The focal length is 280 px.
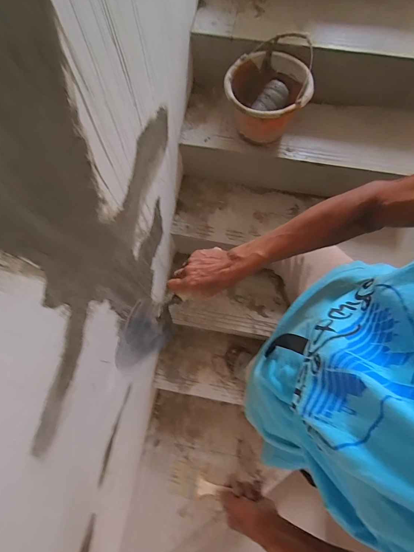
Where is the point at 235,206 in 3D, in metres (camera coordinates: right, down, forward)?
(0.110, -0.269, 1.078)

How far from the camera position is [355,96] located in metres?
0.988

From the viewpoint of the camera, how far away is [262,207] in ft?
3.521

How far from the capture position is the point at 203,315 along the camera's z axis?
1117 mm

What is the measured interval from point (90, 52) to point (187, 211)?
2.328 feet

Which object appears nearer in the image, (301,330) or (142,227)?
(301,330)

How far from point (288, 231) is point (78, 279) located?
1.138ft

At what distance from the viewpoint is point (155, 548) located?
46.30 inches

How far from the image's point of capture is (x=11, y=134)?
0.921 ft

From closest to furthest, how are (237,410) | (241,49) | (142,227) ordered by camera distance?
(142,227), (241,49), (237,410)

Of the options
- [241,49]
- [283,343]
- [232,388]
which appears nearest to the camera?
[283,343]

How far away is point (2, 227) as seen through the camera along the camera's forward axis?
296 mm

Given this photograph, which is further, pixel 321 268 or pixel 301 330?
pixel 321 268

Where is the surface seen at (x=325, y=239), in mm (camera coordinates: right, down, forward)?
(186, -57, 439)

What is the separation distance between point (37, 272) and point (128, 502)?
118.1 cm

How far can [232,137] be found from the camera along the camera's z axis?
936mm

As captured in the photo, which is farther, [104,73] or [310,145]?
[310,145]

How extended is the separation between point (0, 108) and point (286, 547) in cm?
65.4

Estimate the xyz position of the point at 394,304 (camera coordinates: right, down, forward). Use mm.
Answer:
(176, 26, 264)

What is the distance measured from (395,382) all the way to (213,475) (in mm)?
1293

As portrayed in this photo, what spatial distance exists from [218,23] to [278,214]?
2.079 feet

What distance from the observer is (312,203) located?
107.7cm

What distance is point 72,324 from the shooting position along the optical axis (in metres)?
0.474
